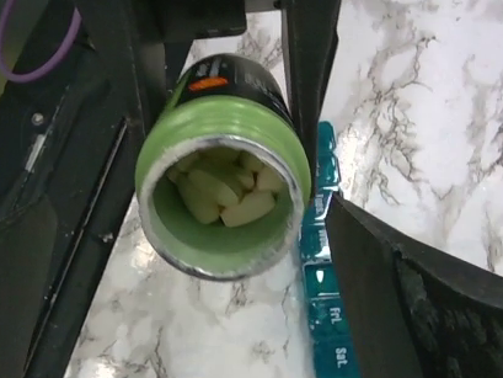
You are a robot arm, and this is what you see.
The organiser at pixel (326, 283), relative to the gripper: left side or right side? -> Right!
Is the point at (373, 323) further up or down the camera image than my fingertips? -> The point at (373, 323) is further down in the camera image.
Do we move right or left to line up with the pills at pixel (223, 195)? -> I'm going with right.
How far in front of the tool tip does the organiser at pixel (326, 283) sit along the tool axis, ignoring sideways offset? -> That'd be 76 millimeters.
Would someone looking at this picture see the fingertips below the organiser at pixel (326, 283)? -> No.
